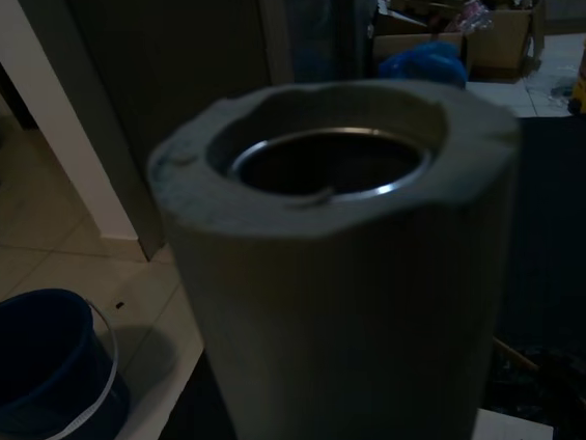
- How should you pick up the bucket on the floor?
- Grasp it by its thin curved handle and lift it slowly, keeping it upright.
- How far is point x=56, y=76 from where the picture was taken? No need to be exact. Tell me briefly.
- 874 mm or so.
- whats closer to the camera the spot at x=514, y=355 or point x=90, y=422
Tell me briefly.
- The spot at x=514, y=355, it seems.
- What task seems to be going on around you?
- Unclear, perhaps handling the large cylinder
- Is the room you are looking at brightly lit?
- No, it's dim.
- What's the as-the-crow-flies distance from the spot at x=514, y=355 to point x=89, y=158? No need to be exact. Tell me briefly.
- 940 mm or so.
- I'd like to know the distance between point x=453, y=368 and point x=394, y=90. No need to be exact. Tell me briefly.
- Somewhere around 48 mm.
